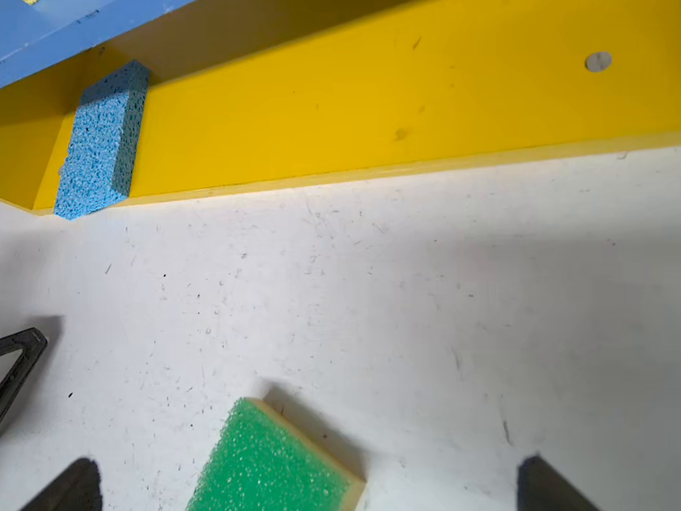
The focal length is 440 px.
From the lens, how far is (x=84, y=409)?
300 millimetres

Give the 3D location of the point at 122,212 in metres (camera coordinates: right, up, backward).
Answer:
(-0.181, 0.034, -0.347)

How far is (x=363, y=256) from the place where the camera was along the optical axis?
0.233m

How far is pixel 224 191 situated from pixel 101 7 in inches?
5.95

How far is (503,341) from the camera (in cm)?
19.1

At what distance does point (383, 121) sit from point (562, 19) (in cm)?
9.2

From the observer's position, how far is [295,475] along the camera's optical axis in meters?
0.194

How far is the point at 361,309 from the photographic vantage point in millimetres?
225

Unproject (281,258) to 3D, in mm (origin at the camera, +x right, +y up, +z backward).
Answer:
(-36, 0, -257)

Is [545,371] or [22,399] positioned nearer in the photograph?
[545,371]

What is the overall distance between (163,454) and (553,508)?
233mm

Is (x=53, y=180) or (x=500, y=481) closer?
(x=500, y=481)

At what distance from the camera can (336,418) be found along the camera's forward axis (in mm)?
215

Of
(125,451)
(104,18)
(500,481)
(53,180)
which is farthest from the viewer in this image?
(53,180)

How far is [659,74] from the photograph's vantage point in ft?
0.591

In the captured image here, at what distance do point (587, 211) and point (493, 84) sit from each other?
0.230 feet

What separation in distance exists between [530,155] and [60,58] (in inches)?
8.16

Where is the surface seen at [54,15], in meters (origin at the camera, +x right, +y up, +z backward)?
(-0.114, 0.090, -0.160)

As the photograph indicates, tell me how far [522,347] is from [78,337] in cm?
31.1

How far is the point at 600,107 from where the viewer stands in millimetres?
187

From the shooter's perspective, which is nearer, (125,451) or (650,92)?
(650,92)

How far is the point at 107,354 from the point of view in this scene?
0.306 meters

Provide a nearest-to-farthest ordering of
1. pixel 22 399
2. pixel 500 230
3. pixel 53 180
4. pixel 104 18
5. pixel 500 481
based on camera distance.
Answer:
pixel 104 18 < pixel 500 481 < pixel 500 230 < pixel 22 399 < pixel 53 180
